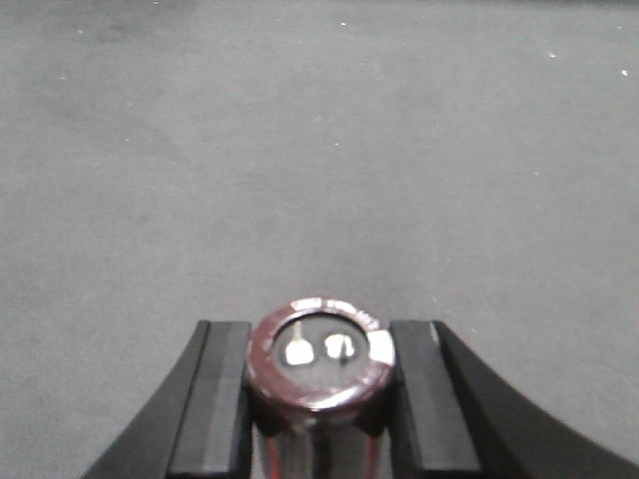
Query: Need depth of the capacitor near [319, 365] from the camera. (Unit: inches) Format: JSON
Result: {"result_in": 3.8}
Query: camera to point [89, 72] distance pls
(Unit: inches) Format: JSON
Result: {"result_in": 28.2}
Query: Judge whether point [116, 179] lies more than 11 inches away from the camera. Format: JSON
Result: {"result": true}
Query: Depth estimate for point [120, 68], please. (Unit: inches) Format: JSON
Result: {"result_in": 28.4}
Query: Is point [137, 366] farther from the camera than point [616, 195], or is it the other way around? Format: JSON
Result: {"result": "point [616, 195]"}
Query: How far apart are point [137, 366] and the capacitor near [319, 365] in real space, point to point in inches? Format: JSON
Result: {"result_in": 15.3}
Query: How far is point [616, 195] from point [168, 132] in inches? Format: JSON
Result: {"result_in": 21.2}
